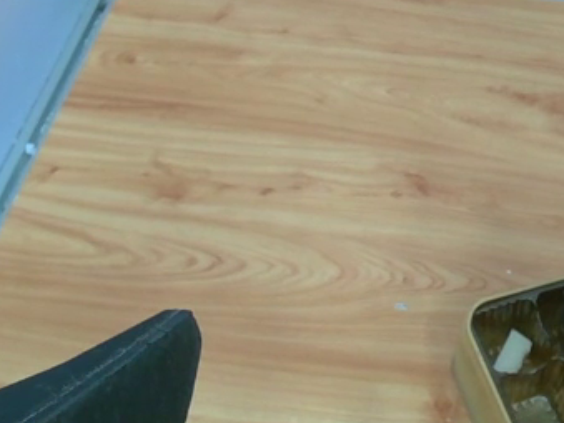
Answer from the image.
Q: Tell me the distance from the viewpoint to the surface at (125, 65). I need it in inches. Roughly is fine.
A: Estimated at 25 inches.
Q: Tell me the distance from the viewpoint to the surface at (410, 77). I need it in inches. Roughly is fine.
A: Estimated at 24 inches.
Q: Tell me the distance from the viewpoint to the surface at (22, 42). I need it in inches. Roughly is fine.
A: Estimated at 25 inches.
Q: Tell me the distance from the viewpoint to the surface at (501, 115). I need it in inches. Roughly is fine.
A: Estimated at 23 inches.
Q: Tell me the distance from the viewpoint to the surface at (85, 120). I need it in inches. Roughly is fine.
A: Estimated at 24 inches.
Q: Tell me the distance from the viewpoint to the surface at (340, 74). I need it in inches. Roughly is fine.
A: Estimated at 24 inches.
